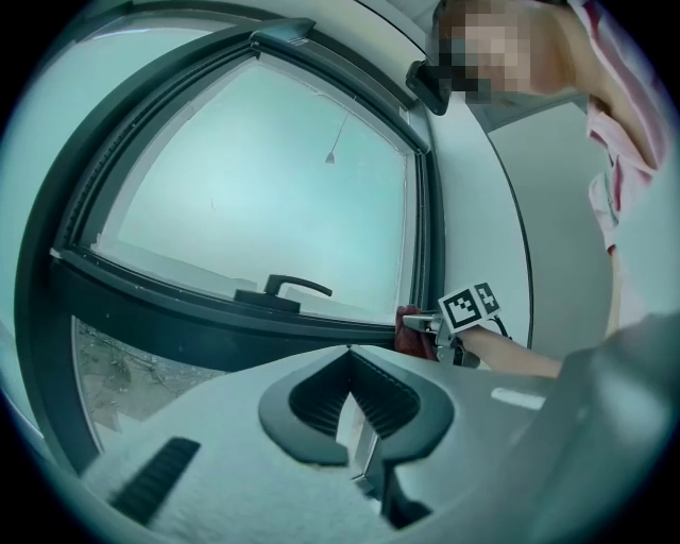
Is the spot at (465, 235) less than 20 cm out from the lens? no
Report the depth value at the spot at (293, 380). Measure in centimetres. 6.5
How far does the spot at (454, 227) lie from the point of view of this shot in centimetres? 49.2
